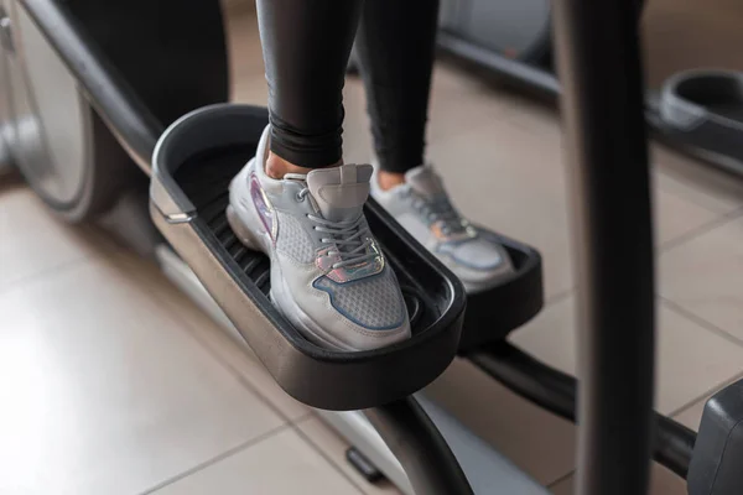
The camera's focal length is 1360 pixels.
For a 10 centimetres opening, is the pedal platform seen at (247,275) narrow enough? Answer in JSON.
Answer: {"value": false}
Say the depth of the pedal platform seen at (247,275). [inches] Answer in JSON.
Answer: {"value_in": 50.5}
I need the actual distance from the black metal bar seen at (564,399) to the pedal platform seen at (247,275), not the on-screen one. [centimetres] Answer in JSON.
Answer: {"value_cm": 36.0}
